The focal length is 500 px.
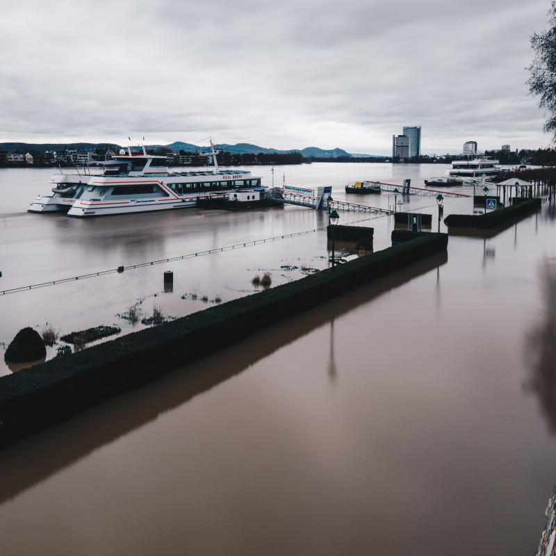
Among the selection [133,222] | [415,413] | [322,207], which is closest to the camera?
[415,413]

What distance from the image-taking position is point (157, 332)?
10.8 m

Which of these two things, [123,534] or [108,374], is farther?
[108,374]

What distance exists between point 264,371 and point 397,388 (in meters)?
2.87

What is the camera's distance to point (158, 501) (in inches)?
261

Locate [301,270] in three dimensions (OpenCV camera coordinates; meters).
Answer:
(1.01, -0.31, 21.09)

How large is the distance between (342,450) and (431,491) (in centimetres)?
148

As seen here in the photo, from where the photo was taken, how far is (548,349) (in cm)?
1172

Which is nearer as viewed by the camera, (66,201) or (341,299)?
(341,299)

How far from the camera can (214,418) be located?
29.2 feet

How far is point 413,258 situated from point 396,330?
9290 mm

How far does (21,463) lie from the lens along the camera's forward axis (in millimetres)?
7578

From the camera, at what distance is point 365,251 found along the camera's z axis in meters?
24.8

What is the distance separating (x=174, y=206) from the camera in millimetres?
49875

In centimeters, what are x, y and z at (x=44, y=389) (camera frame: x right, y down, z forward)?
(-384, 183, 820)

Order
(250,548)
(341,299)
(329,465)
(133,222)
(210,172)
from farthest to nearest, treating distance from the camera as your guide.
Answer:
(210,172)
(133,222)
(341,299)
(329,465)
(250,548)

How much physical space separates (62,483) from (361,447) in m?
4.43

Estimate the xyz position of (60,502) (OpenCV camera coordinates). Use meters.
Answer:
(-2.91, 3.01, 6.71)

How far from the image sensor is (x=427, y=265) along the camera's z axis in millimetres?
21453

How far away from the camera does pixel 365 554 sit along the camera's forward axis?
5691 millimetres

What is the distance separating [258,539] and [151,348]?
5053mm

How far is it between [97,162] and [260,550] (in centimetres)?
4714

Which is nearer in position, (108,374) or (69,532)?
(69,532)
